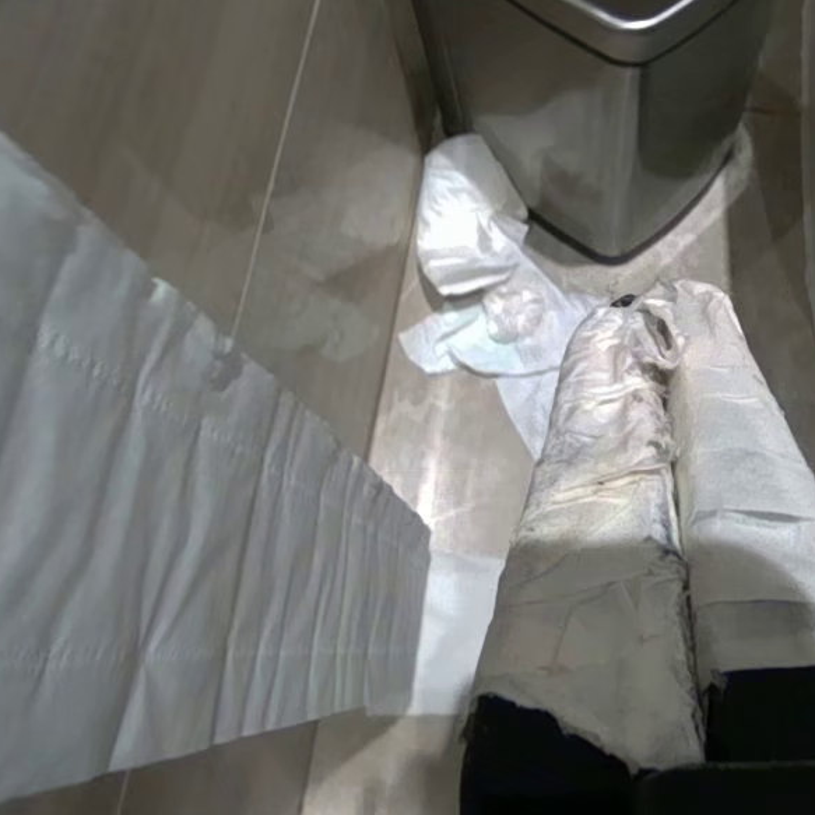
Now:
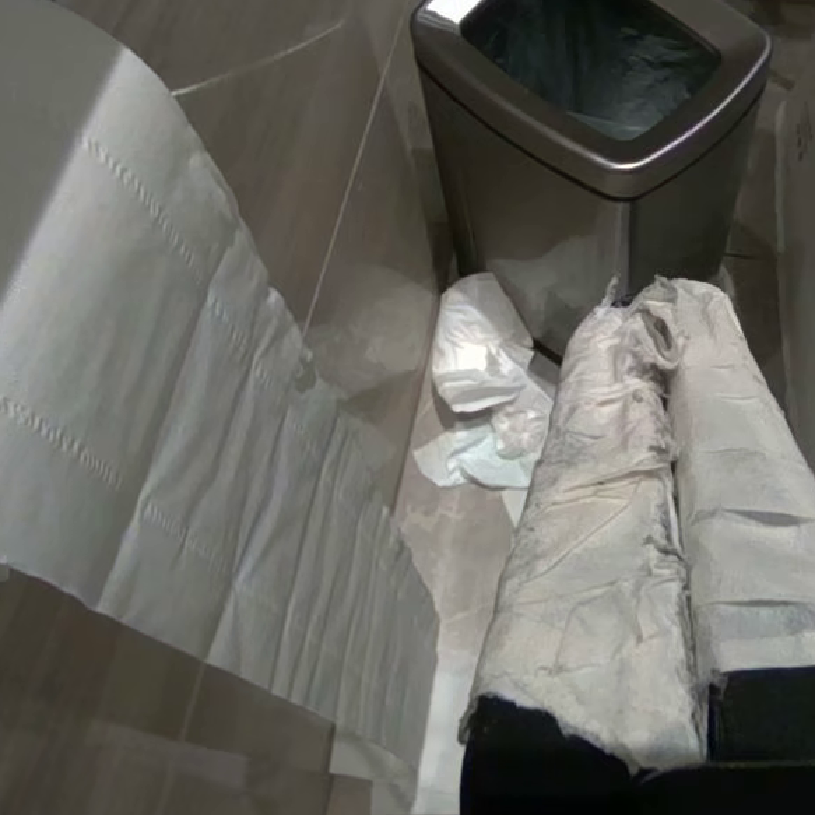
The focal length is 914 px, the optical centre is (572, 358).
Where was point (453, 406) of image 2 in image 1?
[441, 287]
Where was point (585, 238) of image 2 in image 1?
[586, 93]
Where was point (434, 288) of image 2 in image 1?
[415, 149]
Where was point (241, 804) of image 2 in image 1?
[218, 750]
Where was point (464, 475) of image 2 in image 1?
[455, 361]
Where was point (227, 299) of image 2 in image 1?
[76, 327]
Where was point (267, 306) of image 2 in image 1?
[152, 307]
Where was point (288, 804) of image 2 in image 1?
[274, 729]
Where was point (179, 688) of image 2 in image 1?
hidden
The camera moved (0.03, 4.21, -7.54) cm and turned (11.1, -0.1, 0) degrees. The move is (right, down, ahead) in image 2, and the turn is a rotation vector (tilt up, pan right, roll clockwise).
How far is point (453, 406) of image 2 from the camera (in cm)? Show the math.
Match in image 1: (441, 287)
Lens distortion: small
Without the rotation = (441, 287) rotated by (-11.1, 0.1, 0) degrees = (442, 465)
Parallax in y = 465 − 406 = 59 px
Pixels from centre = 465 − 358 = 107 px
Depth = (focal length × move down − pixels from centre × move ahead) ÷ parallax = (914 × 4.21 − 107 × (-7.54)) ÷ 59 = (3847.94 − (-806.78)) ÷ 59 = 4654.72 ÷ 59 = 78.9 cm
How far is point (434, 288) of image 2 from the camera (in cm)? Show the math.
Match in image 1: (415, 149)
Lens distortion: small
Without the rotation = (415, 149) rotated by (-11.1, 0.1, 0) degrees = (421, 330)
Parallax in y = 330 − 288 = 42 px
Pixels from centre = 330 − 358 = -28 px
Depth = (focal length × move down − pixels from centre × move ahead) ÷ parallax = (914 × 4.21 − (-28) × (-7.54)) ÷ 42 = (3847.94 − 211.12) ÷ 42 = 3636.82 ÷ 42 = 86.6 cm
